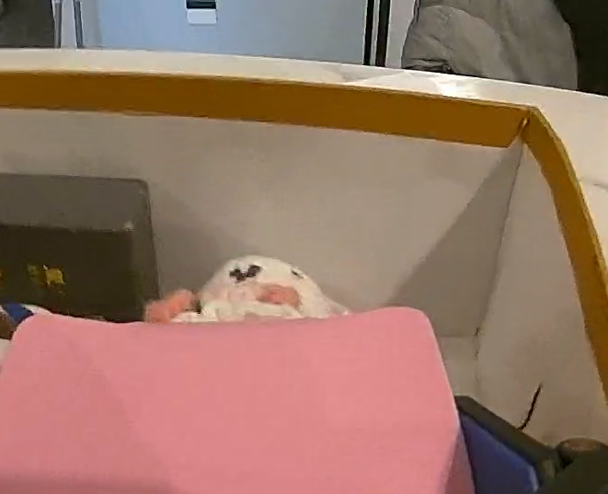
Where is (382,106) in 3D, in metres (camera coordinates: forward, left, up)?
(0.241, -0.028, 0.049)

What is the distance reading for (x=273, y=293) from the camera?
0.698 feet

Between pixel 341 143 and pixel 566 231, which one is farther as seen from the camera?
pixel 341 143

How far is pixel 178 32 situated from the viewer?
6.318 feet

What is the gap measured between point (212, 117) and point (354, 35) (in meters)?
1.755

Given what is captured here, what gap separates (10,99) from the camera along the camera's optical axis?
249 millimetres

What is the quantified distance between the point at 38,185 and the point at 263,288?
0.108 meters

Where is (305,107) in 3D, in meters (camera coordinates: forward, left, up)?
(0.244, -0.001, 0.050)

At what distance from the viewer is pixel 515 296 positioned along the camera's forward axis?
240 mm

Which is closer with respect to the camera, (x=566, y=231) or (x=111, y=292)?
(x=566, y=231)

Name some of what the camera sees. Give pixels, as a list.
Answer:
- pink foam block (212, 446)

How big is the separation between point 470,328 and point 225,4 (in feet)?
5.752

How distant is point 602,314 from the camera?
16.1 centimetres

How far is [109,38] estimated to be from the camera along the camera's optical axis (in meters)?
1.942

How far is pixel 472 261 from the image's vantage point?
0.900ft

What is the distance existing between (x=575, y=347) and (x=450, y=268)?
0.104 meters

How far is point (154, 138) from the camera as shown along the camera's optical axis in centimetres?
25.4
